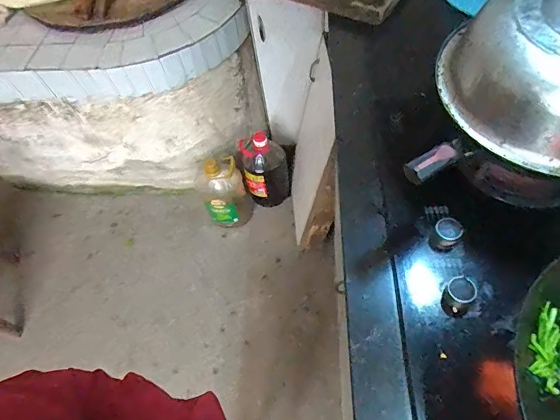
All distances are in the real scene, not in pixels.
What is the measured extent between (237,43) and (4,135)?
85.0cm

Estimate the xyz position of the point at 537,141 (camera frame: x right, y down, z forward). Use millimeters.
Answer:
(304, -81, 464)

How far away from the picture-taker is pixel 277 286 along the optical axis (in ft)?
4.600

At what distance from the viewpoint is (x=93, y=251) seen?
1.549m

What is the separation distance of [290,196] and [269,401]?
70.9 centimetres

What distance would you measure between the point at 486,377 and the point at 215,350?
99.2 centimetres

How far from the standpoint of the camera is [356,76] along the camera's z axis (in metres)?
0.806

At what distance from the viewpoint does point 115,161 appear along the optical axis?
135.9cm

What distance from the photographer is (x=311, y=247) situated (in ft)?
4.633

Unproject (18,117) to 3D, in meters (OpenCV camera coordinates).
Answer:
(-0.809, -0.286, 1.214)

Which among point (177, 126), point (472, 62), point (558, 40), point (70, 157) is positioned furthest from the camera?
point (70, 157)

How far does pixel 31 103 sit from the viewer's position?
45.00 inches

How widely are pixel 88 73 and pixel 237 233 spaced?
73.0cm

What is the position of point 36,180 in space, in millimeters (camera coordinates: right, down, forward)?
(-965, -118, 1552)

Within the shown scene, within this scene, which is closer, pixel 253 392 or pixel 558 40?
pixel 558 40

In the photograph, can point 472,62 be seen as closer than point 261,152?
Yes

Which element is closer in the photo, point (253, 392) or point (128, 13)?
point (128, 13)

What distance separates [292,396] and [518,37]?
3.650 ft

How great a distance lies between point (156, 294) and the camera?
1.421 m

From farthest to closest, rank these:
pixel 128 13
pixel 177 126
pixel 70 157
pixel 70 157 > pixel 177 126 > pixel 128 13

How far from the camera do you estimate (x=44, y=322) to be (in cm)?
140.2

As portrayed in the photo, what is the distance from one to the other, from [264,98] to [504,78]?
3.281 ft

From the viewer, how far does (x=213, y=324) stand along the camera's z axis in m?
1.354
